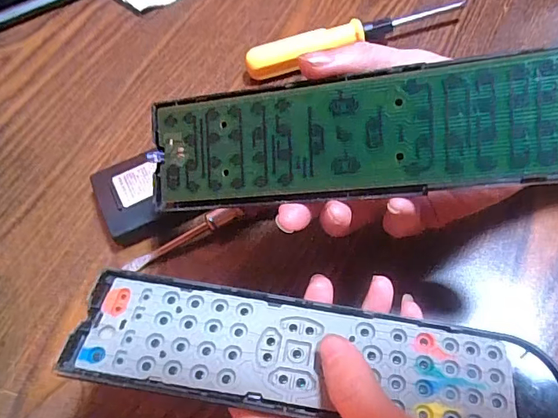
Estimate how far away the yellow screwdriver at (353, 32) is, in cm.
31.4
